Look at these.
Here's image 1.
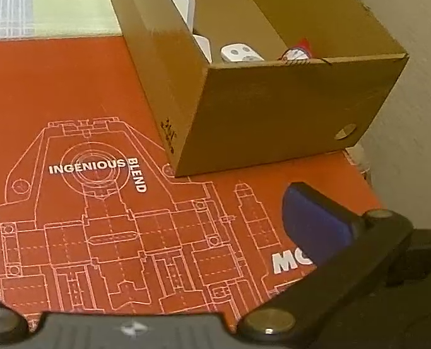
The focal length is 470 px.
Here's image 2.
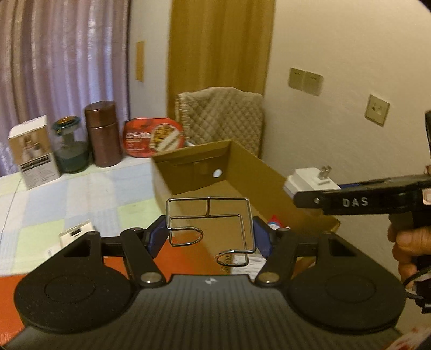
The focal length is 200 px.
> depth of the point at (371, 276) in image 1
8.1 cm
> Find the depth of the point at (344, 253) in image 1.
8.6 cm
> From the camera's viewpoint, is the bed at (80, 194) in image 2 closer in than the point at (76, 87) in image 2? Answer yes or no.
Yes
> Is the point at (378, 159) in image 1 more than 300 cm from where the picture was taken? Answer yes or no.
No
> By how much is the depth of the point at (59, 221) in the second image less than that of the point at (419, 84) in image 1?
56.6 cm
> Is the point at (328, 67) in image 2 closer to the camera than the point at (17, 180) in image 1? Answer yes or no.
No
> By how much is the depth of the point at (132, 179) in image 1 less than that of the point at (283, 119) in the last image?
47.5 cm
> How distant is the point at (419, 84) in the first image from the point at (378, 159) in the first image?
22.3 cm
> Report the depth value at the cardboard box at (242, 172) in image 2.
49.6 cm
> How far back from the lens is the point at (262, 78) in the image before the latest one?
35.0 cm
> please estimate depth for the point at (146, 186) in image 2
52.5 cm
